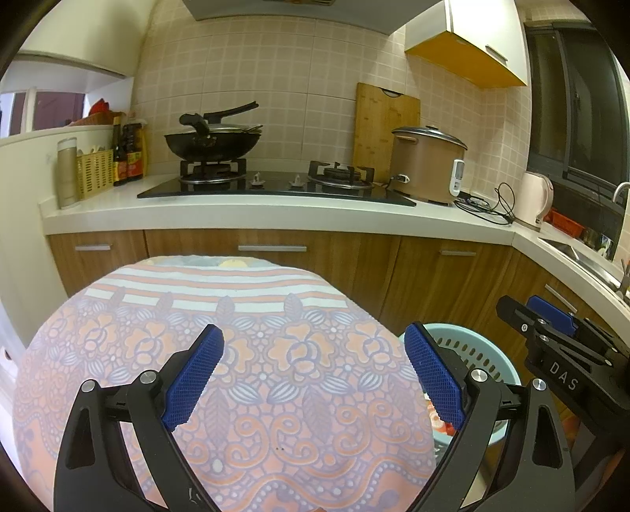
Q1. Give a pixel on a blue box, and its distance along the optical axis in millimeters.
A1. not in the image

Q2. Which of pixel (438, 370) and pixel (372, 136) is at the greater distance from the camera?
A2. pixel (372, 136)

Q3. Which one is more in the foreground, pixel (449, 284) or pixel (247, 434)?
A3. pixel (247, 434)

Q4. How much distance lies between pixel (479, 310) and the wok @ (212, 143), point to point?
A4. about 1041 mm

